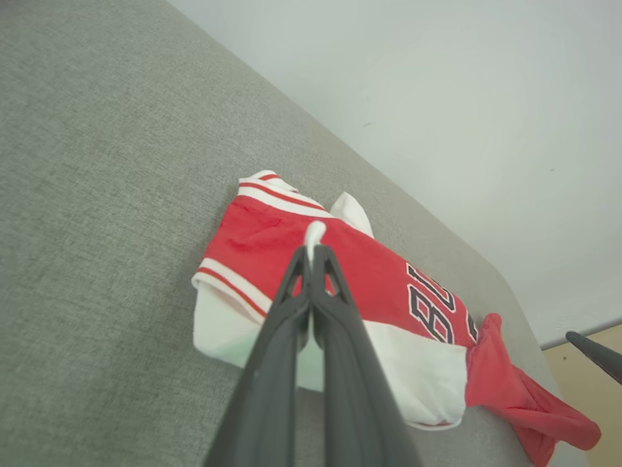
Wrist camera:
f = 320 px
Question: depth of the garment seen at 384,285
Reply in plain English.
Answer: Looks like 9.4 inches.

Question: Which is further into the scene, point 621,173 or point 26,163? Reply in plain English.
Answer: Point 621,173 sits farther back.

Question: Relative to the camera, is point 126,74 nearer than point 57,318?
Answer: no

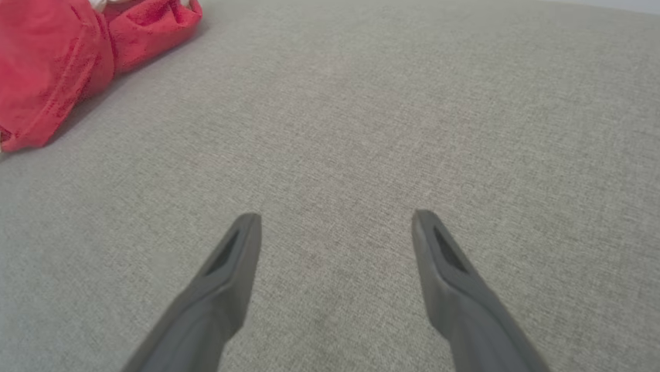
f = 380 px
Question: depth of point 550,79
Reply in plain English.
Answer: Looks like 8.8 inches.

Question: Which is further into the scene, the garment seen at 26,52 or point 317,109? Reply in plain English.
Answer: The garment seen at 26,52 sits farther back.

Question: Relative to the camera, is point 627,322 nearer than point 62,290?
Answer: yes

